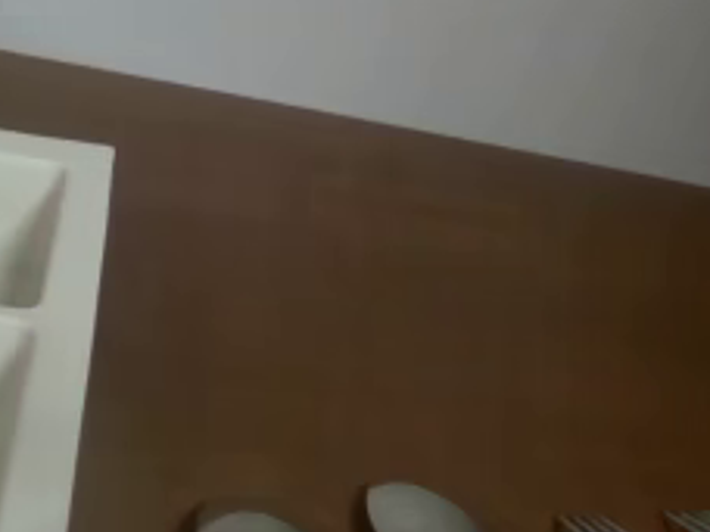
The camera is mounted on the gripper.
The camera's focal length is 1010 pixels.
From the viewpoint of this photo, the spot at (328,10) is 0.601 m away.
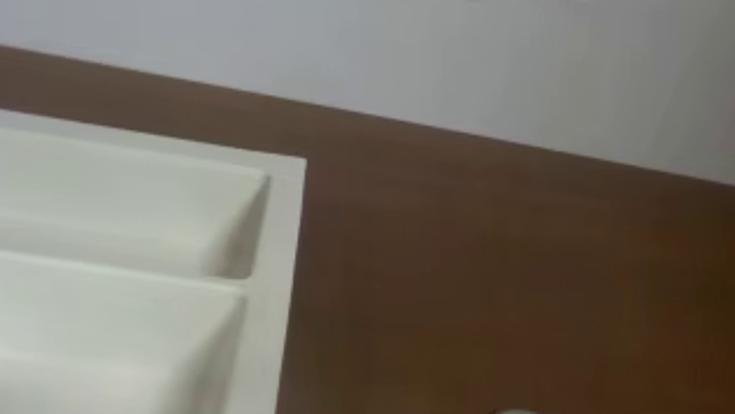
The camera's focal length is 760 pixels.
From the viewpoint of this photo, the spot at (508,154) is 0.616 m away.
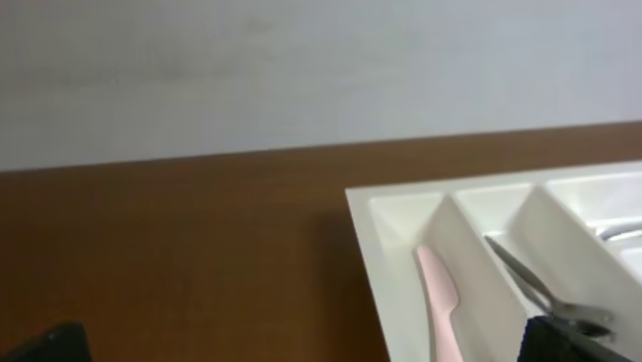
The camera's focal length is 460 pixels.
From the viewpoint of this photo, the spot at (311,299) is 0.374 m away.
